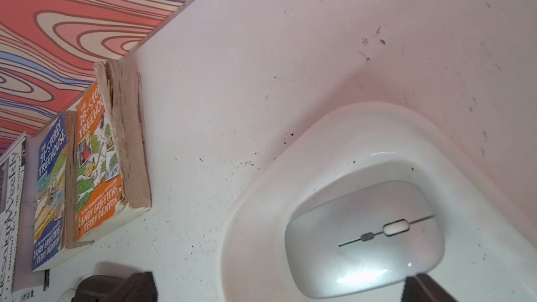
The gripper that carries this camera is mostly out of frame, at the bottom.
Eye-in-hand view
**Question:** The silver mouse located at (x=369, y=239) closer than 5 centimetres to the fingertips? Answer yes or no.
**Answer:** No.

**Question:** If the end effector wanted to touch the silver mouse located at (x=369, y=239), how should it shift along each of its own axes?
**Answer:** 5.4 centimetres to the right, then 4.8 centimetres down, then 6.8 centimetres forward.

